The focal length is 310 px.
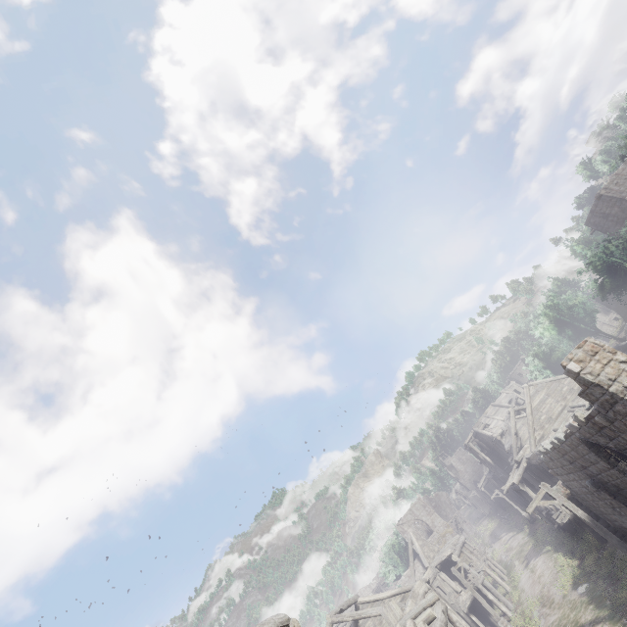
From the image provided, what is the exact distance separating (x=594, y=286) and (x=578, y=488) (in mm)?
17900

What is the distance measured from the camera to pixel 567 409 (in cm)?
2438

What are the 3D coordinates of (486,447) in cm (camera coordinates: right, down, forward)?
(2639, 2041, 4784)

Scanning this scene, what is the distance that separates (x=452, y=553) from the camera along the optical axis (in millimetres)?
28938

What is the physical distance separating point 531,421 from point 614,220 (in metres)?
21.7

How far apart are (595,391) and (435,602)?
556 inches

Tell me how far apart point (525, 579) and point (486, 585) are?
327cm

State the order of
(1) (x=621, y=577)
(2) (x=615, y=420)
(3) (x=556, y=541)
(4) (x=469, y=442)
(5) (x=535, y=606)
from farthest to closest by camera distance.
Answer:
(4) (x=469, y=442) > (3) (x=556, y=541) > (5) (x=535, y=606) > (1) (x=621, y=577) > (2) (x=615, y=420)

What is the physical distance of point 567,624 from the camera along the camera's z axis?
1612 centimetres

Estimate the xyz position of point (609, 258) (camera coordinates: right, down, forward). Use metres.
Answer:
(24.19, -4.52, 25.59)

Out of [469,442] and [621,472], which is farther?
[469,442]

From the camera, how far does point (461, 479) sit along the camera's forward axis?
225 ft

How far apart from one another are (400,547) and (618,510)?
159 ft

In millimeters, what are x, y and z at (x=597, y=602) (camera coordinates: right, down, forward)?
(13761, 13999, 15211)

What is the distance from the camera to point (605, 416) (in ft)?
33.9

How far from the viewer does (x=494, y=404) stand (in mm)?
45312

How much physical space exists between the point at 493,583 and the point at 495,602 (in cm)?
1550

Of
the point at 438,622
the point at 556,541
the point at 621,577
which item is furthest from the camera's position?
the point at 556,541

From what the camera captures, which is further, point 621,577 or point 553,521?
point 553,521

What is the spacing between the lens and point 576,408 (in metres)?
23.4

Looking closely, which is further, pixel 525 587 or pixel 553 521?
pixel 553 521

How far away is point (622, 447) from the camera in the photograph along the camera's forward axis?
1095 cm

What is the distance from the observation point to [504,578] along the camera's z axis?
32875mm
